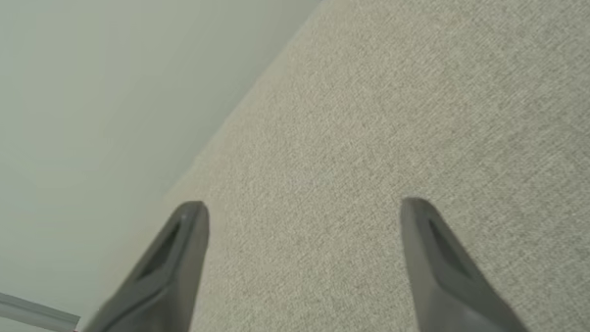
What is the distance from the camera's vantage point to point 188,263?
9.1 centimetres

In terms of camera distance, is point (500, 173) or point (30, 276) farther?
point (30, 276)

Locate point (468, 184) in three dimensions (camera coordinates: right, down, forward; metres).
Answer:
(0.073, 0.008, 0.204)

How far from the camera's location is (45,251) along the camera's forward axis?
3.407ft

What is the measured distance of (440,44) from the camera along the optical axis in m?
0.258

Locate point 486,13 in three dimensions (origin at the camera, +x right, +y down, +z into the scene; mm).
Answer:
(95, -76, 240)

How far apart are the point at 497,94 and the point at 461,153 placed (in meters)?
0.030

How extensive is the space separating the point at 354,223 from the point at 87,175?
805 mm

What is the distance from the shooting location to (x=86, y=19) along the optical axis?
74.5cm

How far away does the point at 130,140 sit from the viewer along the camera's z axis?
885mm

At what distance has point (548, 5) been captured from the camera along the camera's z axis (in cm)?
21.2

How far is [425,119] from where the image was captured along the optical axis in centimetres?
24.0

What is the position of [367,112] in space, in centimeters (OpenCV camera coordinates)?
(4.2, -3.1, 28.3)

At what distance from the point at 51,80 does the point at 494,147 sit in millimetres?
787

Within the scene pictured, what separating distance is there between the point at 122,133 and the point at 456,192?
77.4 centimetres

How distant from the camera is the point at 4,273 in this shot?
3.493 ft

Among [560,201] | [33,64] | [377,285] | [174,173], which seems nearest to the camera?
[560,201]

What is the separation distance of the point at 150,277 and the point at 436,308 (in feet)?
0.165

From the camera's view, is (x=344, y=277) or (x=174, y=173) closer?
(x=344, y=277)

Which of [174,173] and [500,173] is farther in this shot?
[174,173]

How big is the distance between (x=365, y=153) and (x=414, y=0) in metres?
0.106

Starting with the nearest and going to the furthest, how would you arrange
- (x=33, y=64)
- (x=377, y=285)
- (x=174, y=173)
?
(x=377, y=285) → (x=33, y=64) → (x=174, y=173)

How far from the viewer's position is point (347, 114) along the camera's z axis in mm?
298
